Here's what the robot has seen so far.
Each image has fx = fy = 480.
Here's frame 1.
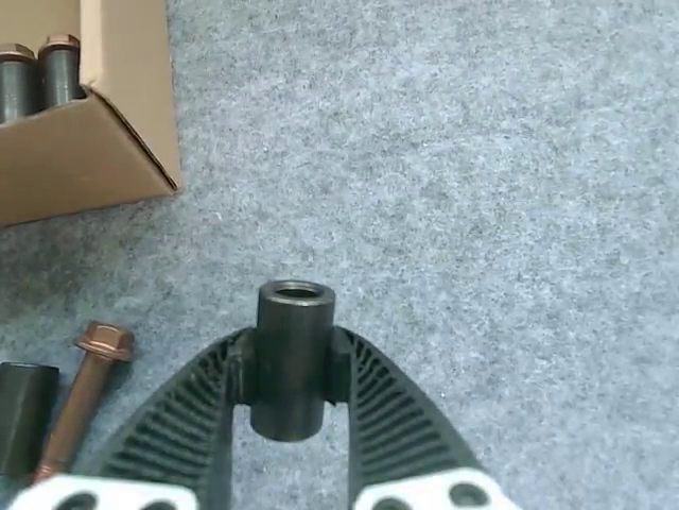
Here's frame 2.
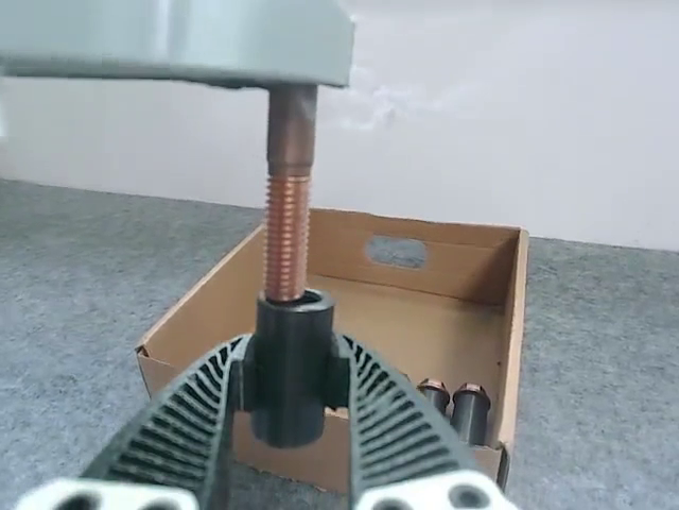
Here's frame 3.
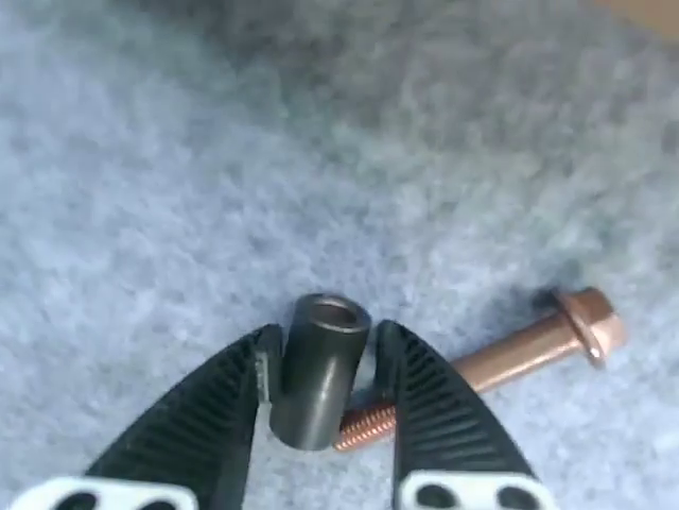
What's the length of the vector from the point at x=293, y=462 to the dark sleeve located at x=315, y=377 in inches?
Around 1.5 inches.

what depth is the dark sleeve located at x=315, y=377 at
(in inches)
Approximately 4.3 inches.

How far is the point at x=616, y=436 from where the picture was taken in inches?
Approximately 4.9 inches.

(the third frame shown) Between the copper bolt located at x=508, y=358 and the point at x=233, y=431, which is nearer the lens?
That would be the point at x=233, y=431.

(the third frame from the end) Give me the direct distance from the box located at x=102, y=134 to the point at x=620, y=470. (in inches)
Approximately 7.6 inches.

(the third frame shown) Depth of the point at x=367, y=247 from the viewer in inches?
The depth is 4.4 inches.

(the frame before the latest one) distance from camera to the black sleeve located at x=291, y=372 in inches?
Close to 4.4 inches.

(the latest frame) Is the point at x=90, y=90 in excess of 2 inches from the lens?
yep

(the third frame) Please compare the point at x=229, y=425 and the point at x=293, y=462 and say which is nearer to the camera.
Looks like the point at x=229, y=425.

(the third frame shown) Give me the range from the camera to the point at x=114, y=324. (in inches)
The point at x=114, y=324 sits about 4.8 inches away.

